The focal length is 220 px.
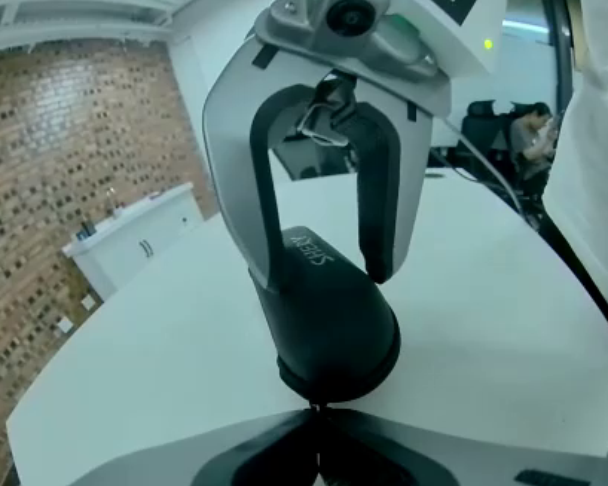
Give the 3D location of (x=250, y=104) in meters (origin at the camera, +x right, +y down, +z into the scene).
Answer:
(-0.022, -0.059, 0.092)

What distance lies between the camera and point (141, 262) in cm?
139.6

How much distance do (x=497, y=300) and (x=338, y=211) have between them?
0.290 meters

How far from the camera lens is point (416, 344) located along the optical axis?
0.442ft

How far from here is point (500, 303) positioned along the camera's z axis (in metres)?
0.145

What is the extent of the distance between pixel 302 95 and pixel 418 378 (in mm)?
166

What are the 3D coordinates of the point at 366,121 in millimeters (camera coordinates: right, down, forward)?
(30, -63, 110)

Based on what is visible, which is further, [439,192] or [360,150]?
[439,192]

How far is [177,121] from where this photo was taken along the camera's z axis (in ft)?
7.547

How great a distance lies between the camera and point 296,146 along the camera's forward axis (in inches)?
64.07

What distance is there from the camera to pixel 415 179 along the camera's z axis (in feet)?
0.382

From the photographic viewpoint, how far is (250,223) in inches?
3.93

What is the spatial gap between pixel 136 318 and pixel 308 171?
1.532 m

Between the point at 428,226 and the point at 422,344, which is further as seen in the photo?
the point at 428,226

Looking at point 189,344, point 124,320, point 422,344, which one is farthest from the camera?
point 124,320

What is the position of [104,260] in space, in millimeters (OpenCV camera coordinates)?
(-1222, 45, 1152)

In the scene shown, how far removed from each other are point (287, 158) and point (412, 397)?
1664 millimetres

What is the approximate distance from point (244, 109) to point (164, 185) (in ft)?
8.261

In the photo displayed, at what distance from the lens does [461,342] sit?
126 mm

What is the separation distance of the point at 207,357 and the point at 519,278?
292 mm

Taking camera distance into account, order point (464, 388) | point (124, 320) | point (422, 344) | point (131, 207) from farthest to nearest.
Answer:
point (131, 207)
point (124, 320)
point (422, 344)
point (464, 388)

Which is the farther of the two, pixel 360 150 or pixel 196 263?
pixel 196 263

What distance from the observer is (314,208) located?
0.440 meters
